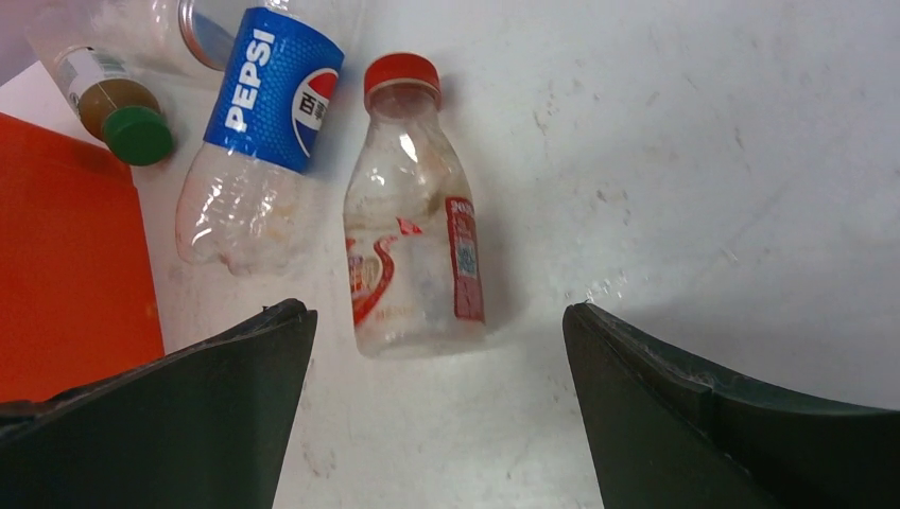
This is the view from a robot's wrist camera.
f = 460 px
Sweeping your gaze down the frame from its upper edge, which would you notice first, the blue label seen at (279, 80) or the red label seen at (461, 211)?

the blue label

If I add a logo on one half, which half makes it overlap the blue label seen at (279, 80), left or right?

left

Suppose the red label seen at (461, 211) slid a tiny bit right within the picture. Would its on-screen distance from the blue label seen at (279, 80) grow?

yes

